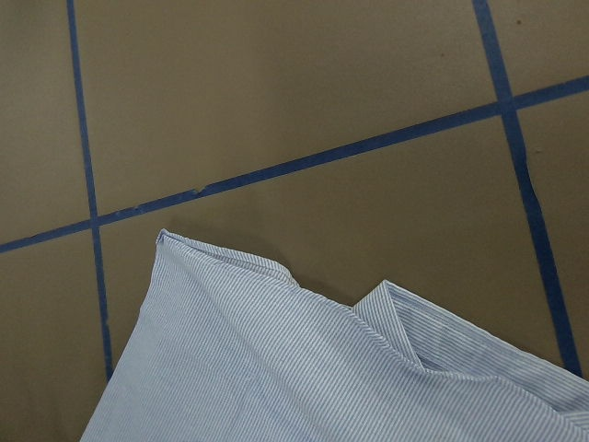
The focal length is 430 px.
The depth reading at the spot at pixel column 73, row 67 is 46.6 cm.
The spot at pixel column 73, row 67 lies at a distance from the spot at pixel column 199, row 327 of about 32.4 cm.
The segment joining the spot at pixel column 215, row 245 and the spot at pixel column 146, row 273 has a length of 8.0 cm.
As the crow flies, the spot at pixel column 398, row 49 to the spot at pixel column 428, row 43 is 2.3 cm.
